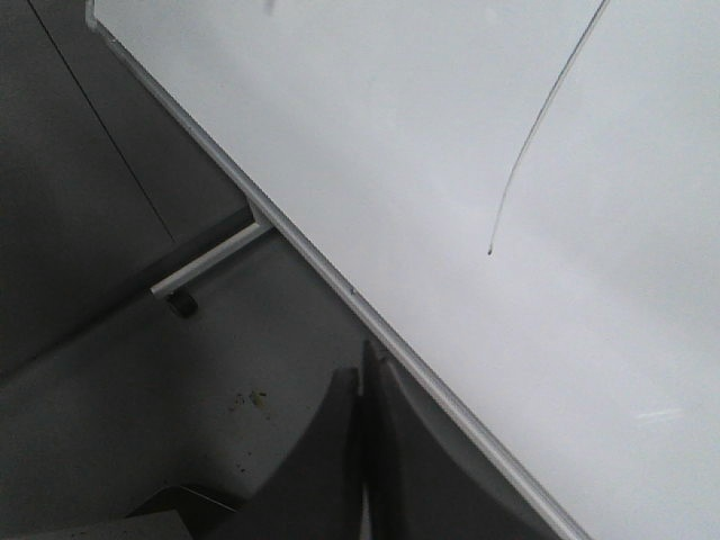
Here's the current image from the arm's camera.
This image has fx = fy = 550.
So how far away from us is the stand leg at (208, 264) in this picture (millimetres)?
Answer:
1267 millimetres.
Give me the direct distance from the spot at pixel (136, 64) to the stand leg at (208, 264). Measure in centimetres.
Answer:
66.1 centimetres.
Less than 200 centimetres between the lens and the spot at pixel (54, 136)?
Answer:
Yep.
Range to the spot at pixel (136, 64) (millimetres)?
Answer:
658 millimetres.
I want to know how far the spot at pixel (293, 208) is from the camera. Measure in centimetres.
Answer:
51.0 centimetres.
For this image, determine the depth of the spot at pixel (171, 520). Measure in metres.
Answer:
0.812 metres.
